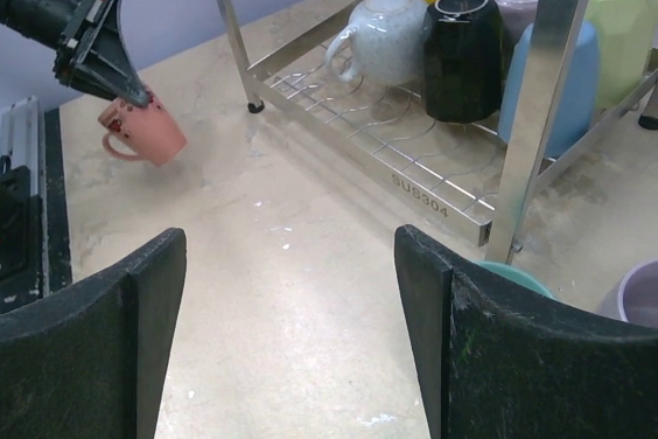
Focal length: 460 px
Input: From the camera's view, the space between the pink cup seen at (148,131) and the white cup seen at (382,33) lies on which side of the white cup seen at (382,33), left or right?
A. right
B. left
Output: B
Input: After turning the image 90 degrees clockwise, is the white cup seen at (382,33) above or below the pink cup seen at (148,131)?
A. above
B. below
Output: B
